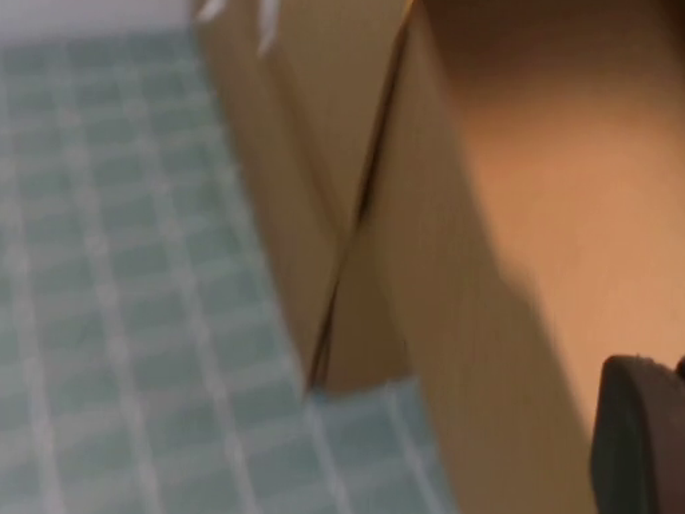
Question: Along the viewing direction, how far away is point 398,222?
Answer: Looks like 0.33m.

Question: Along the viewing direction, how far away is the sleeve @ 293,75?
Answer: Looks like 0.41m.

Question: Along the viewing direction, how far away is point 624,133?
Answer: Looks like 0.37m.

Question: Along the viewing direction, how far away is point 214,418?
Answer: Looks like 0.47m.

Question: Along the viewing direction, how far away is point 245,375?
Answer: Looks like 0.48m.

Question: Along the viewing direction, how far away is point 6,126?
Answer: Looks like 0.58m.

